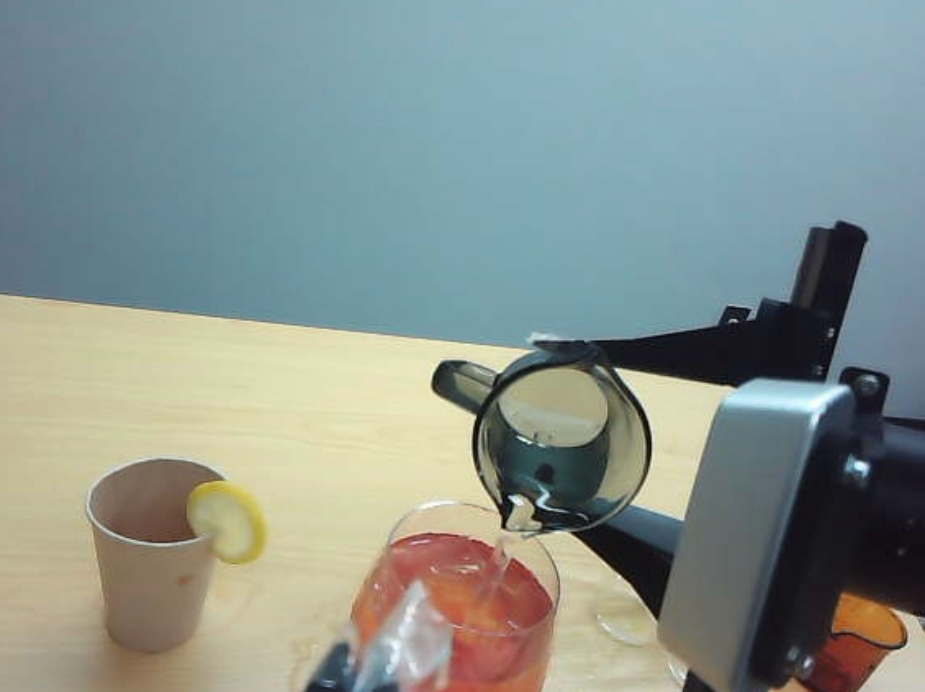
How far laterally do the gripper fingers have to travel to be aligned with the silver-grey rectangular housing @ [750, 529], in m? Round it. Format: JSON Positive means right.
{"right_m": 0.08}
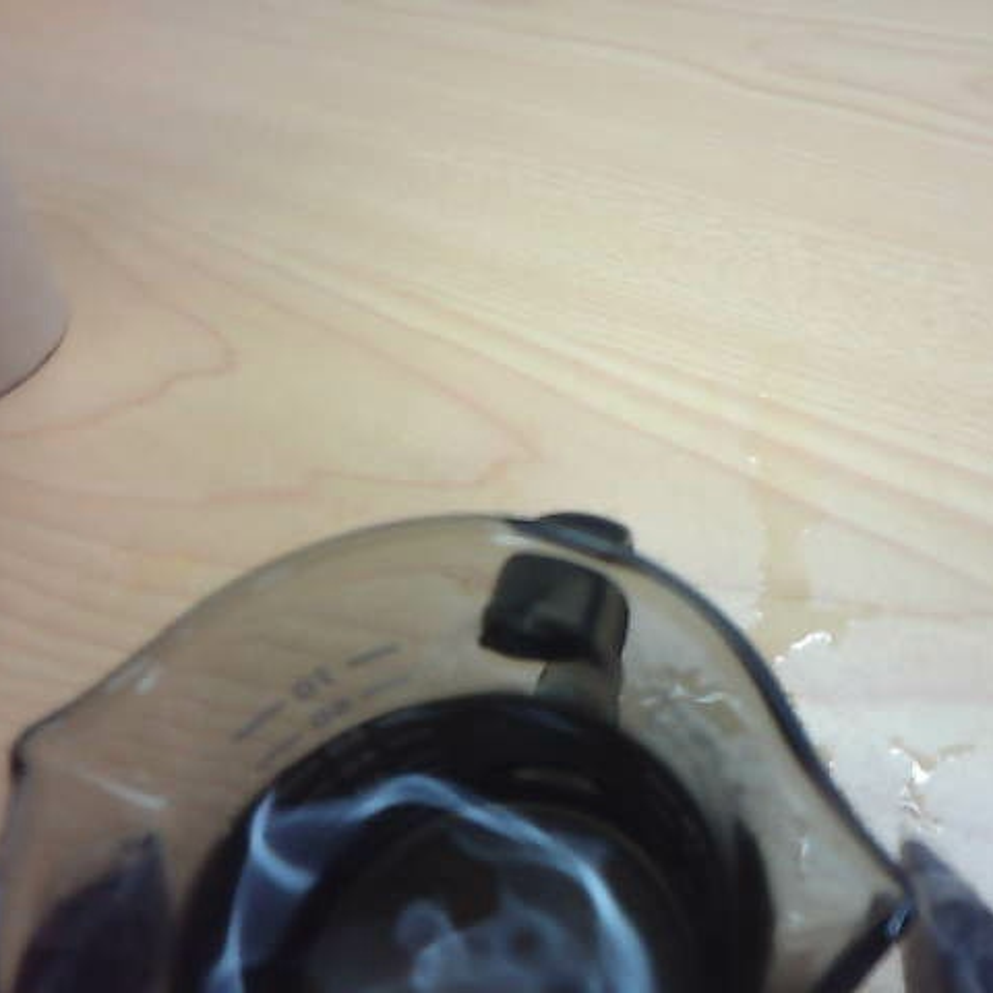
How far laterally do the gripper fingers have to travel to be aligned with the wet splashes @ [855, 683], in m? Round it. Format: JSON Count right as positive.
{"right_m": 0.04}
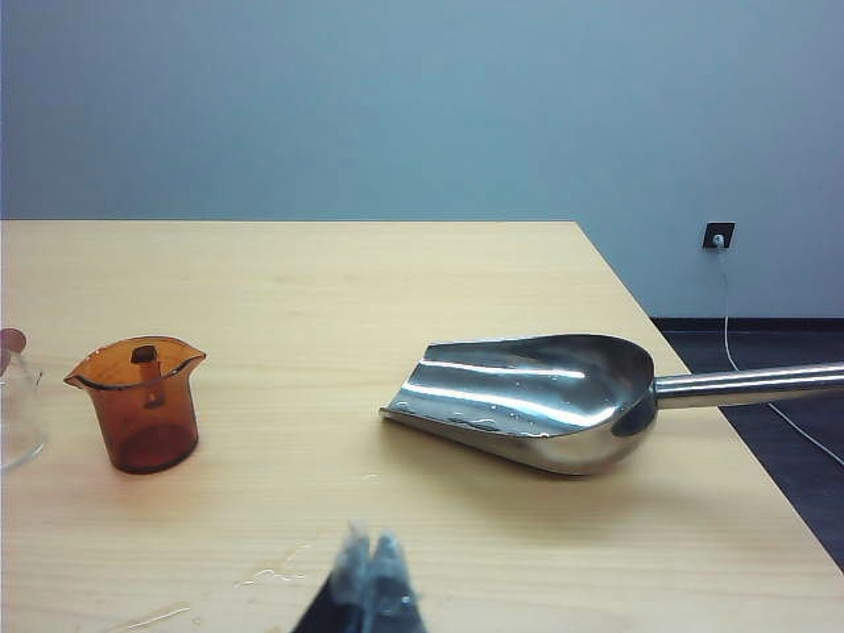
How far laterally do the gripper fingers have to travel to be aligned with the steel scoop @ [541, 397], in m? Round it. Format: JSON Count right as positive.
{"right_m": 0.08}
